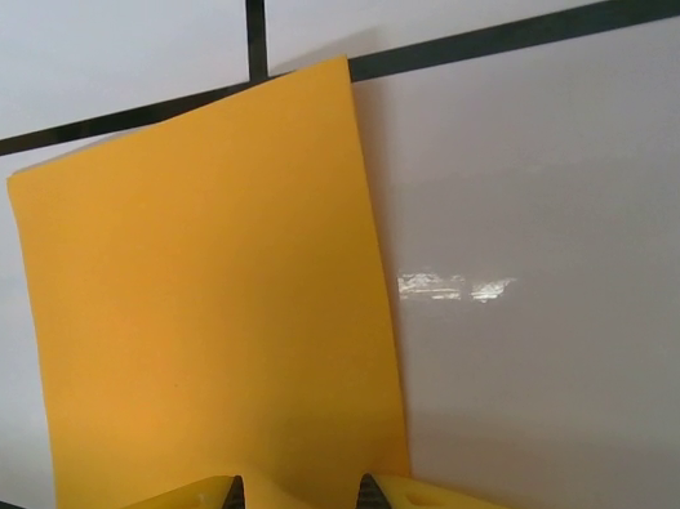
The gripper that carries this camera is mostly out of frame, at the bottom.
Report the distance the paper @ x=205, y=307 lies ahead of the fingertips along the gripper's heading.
In the gripper's forward direction, the gap from the tips to the paper @ x=205, y=307 measures 0.026m.
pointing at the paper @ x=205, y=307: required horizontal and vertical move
In the wrist camera view, aligning the jaws with the paper @ x=205, y=307 takes a move of 0.020m to the left and 0.027m up.
